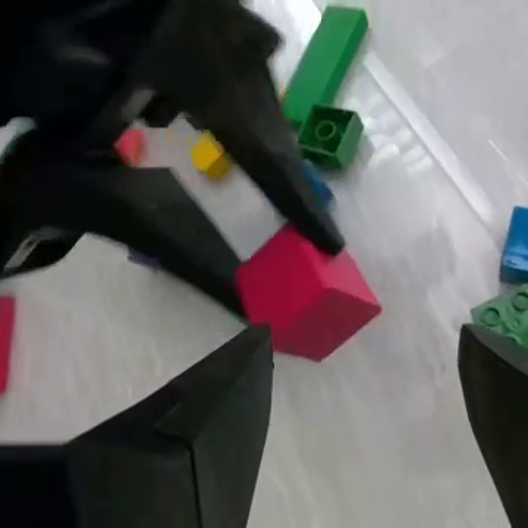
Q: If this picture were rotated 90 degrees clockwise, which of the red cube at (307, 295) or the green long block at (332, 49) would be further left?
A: The red cube.
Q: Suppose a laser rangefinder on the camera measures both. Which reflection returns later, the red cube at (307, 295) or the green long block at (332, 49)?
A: The green long block.
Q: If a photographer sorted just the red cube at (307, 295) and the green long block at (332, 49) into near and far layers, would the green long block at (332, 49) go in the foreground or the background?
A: The background.
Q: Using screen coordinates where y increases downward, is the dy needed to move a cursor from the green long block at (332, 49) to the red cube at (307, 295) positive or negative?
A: Positive.
